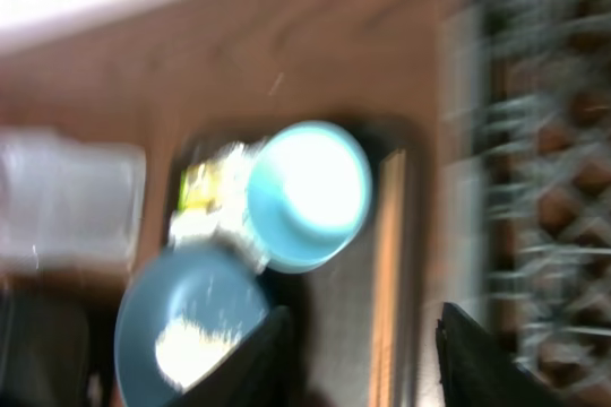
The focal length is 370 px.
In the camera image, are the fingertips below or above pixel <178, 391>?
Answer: Above.
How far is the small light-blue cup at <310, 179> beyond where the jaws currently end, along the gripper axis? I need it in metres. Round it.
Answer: 0.26 m.
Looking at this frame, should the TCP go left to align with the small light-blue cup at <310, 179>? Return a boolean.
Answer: True
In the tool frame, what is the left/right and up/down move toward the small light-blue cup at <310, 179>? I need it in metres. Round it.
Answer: Left by 0.05 m, then down by 0.06 m.
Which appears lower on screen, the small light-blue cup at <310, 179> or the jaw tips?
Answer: The jaw tips.
